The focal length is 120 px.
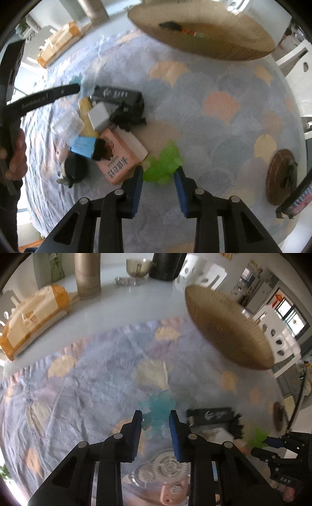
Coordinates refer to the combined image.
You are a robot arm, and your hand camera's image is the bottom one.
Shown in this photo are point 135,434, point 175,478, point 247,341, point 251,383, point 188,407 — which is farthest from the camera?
point 247,341

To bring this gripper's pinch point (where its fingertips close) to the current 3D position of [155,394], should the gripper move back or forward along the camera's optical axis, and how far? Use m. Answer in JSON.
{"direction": "forward", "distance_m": 0.027}

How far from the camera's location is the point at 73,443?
10.8 cm

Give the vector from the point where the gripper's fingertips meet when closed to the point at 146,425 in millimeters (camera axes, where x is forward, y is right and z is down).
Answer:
(9, -10, 17)

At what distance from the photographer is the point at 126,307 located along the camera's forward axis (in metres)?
0.23

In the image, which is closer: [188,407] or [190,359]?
[188,407]

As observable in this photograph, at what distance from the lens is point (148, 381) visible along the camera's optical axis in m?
0.16

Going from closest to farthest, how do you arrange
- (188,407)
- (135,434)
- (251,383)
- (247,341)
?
1. (135,434)
2. (188,407)
3. (251,383)
4. (247,341)

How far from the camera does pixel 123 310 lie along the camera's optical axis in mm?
218

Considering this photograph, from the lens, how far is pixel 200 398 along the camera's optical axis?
0.556ft

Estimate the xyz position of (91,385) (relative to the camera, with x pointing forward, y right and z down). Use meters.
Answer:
(0.142, -0.084, 0.003)

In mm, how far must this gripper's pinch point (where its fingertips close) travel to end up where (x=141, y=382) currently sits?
49

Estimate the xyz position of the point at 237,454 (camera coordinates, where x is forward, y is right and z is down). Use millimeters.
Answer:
(51, 51, 45)

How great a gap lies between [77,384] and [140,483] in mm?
152

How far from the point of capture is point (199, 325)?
0.572 feet

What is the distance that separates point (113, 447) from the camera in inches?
2.50

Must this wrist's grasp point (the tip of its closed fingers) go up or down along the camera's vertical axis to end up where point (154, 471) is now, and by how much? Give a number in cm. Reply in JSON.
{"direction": "down", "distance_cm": 7.1}

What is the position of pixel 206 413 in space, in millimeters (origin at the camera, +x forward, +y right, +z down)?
(150, 70, 41)

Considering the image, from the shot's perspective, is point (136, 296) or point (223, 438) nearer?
point (223, 438)

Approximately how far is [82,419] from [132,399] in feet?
0.23

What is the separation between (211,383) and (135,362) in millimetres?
127

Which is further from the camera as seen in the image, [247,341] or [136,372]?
[247,341]

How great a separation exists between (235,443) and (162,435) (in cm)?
13.3

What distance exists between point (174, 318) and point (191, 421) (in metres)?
0.21

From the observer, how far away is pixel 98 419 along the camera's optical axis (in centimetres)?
13.0

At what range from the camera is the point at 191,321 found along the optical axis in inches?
9.57

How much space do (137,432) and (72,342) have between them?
183mm
